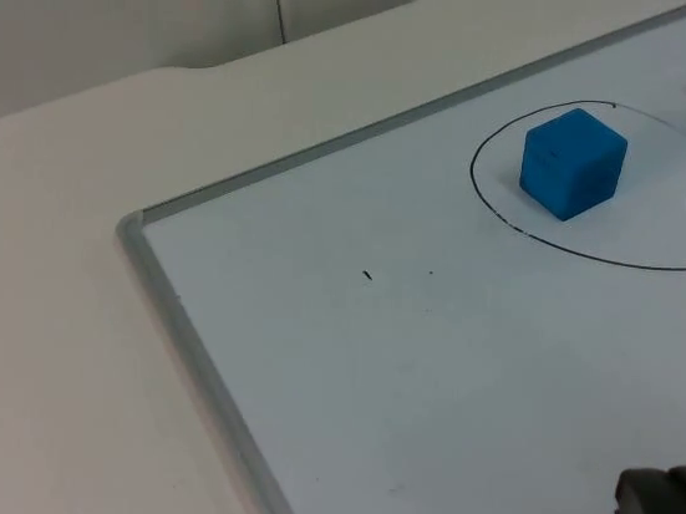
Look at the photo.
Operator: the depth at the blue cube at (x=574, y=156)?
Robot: 51.7 centimetres.
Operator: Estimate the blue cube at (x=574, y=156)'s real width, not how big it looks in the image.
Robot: 7.8 centimetres.
